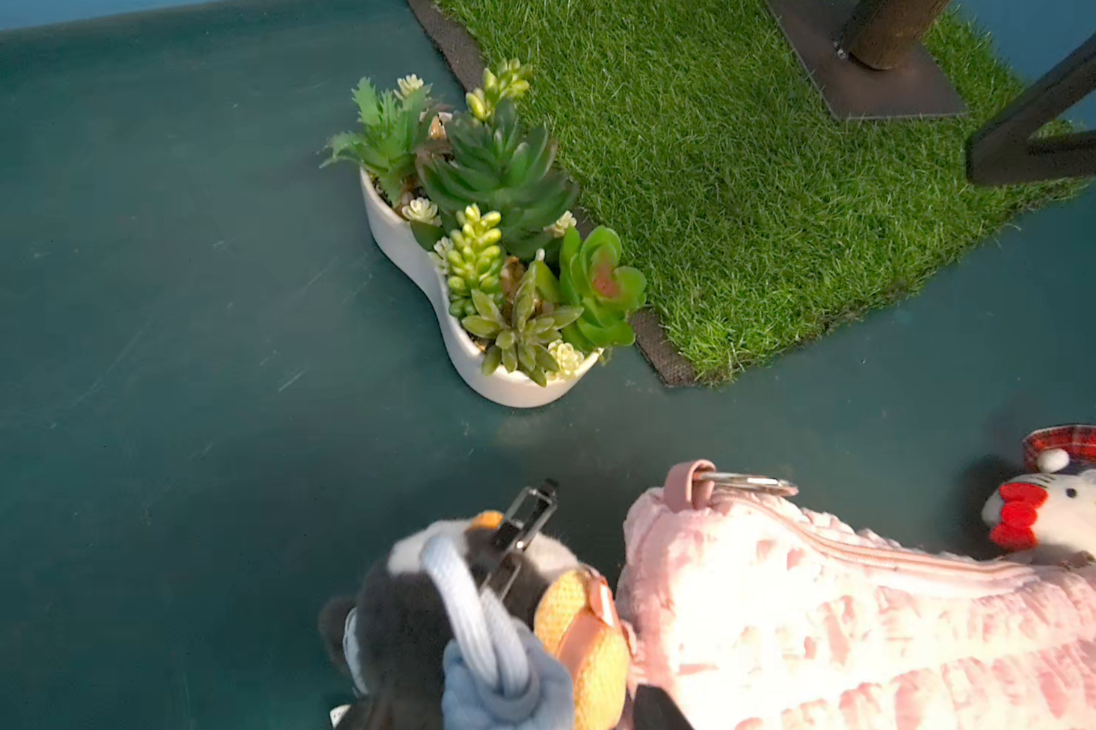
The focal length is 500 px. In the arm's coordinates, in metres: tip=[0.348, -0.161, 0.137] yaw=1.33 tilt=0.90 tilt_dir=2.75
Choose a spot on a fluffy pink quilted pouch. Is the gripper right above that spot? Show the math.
Fluffy pink quilted pouch: at (894, 664)
Spot straight below the gripper: (460, 671)
Offset right in the picture ~ 0.146 m
Offset up in the picture ~ 0.002 m
Picture right, in the arm's axes = (cos(yaw), sin(yaw)) = (cos(1.33), sin(1.33)) = (0.238, 0.971)
Picture up, in the arm's axes = (-sin(yaw), cos(yaw)) = (-0.971, 0.238)
Move = offset right * picture right + offset up * picture up = 0.146 * (0.238, 0.971) + 0.002 * (-0.971, 0.238) = (0.033, 0.142) m
Target = tip + move = (0.348, -0.161) + (0.033, 0.142) = (0.381, -0.019) m
Distance to move = sqrt(0.033**2 + 0.142**2) = 0.146 m
Lined up (within 0.02 m)? 0.146 >= 0.02, so no
